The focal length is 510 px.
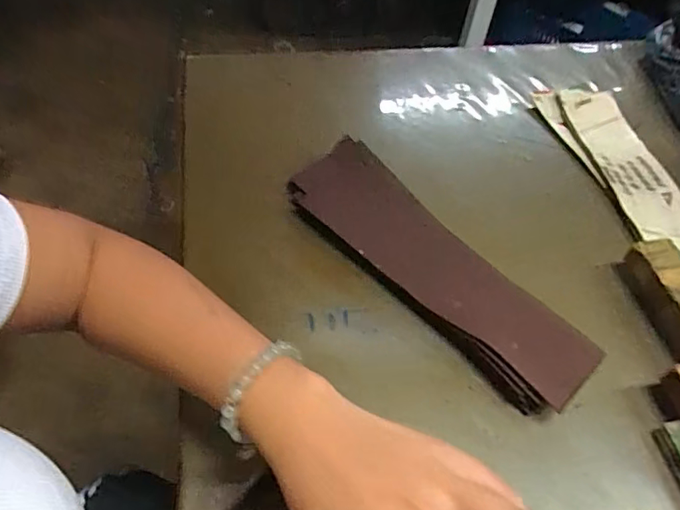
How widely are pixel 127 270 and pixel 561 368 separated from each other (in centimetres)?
32.2

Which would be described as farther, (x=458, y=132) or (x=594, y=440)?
(x=458, y=132)

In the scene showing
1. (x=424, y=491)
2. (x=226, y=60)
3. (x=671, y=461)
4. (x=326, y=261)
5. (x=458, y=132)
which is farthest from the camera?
(x=458, y=132)

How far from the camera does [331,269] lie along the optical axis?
46.4 centimetres

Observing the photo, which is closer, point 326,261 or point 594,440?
point 594,440

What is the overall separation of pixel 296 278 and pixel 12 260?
0.228 meters

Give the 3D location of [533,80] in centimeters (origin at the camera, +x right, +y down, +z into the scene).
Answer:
(27.9, -25.1, 73.5)

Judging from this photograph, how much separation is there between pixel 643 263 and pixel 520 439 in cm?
20.0

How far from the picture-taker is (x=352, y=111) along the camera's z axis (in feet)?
2.538

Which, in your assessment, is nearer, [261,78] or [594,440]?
[594,440]

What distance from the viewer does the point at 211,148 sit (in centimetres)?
87.9

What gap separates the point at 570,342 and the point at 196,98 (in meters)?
0.637

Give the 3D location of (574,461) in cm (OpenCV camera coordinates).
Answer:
(16.9, 14.9, 36.8)

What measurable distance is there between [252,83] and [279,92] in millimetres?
41

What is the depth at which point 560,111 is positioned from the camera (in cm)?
61.5

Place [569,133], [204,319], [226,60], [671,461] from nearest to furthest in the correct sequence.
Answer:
1. [204,319]
2. [671,461]
3. [569,133]
4. [226,60]

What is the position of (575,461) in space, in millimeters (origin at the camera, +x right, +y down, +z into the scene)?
(170, 149, 368)

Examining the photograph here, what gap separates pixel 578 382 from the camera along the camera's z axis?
0.388 metres

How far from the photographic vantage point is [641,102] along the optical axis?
27.14 inches

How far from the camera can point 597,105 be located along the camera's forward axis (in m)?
0.622

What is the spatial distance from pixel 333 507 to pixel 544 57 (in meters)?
0.694

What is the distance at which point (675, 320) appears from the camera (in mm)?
412

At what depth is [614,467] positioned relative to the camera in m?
0.368
